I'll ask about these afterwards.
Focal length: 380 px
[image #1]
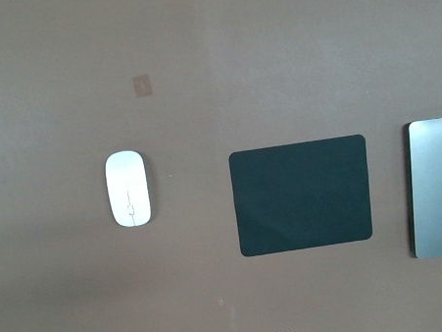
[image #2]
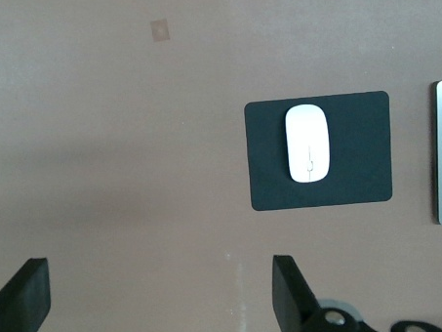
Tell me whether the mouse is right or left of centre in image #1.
left
